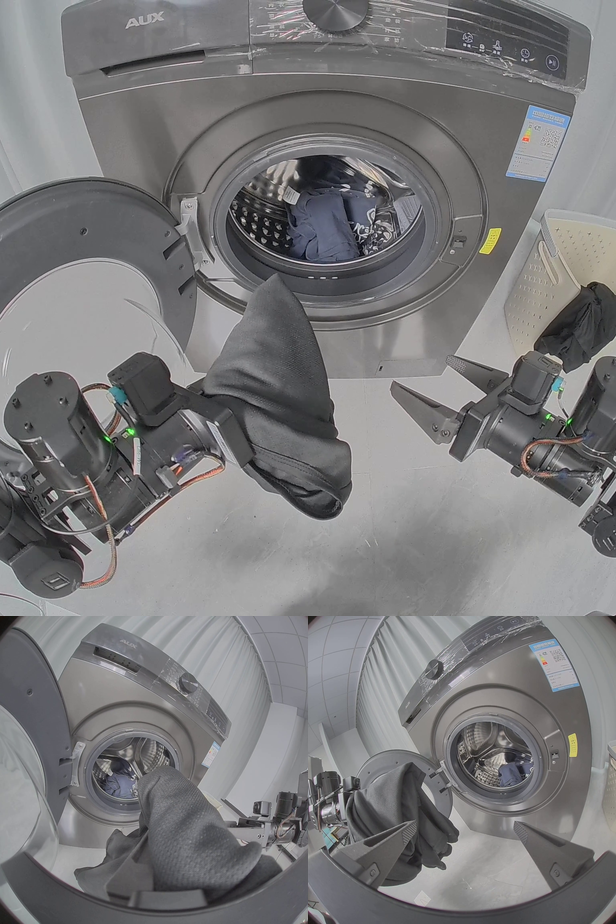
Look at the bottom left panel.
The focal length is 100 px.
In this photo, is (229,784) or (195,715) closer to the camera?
(195,715)

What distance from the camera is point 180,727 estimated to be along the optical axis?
0.977 ft

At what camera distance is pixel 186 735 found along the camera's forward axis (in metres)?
0.319

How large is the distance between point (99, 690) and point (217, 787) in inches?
80.95

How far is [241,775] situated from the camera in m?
1.867

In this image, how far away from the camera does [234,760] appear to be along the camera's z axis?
1522 mm

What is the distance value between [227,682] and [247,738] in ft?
3.745

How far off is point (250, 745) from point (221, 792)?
3.855 feet

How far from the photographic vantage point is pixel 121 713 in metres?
0.233

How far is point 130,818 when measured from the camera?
414 mm

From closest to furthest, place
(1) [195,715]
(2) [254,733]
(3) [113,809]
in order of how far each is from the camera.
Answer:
(1) [195,715] → (3) [113,809] → (2) [254,733]

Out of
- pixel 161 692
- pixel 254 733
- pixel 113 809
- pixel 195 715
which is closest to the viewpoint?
pixel 161 692

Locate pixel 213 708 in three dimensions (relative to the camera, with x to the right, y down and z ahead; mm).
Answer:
(204, -217, 293)

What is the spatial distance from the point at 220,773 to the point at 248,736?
3.096 ft

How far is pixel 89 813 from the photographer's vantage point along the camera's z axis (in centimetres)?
33.2

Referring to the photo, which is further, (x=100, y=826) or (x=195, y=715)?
(x=100, y=826)

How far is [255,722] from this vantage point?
1291mm

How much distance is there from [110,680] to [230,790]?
273.3cm

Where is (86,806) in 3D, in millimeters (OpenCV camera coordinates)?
(-235, 124, 317)

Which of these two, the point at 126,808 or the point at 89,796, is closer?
the point at 89,796

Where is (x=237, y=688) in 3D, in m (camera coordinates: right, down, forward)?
(1.021, -1.053, 0.834)

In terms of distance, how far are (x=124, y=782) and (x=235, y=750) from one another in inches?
70.71

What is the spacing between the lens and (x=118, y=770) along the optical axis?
0.647m
